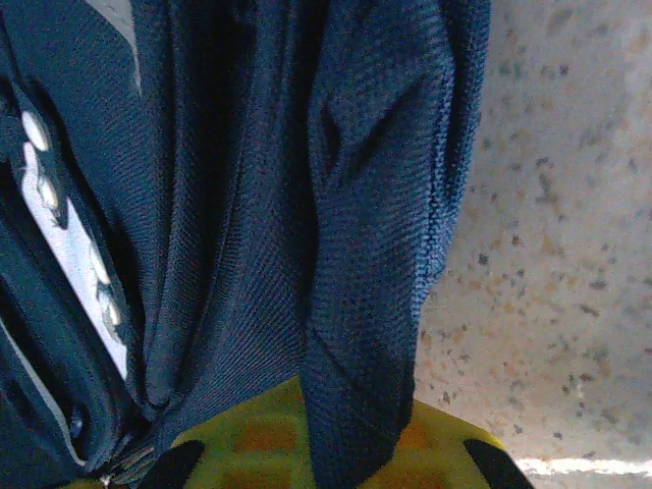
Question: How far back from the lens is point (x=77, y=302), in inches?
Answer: Estimated at 7.0 in.

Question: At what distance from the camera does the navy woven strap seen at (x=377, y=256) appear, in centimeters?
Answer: The navy woven strap seen at (x=377, y=256) sits about 6.7 cm away.

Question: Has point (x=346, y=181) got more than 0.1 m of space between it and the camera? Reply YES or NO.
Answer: NO

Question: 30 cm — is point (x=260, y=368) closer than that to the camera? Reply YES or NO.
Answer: YES

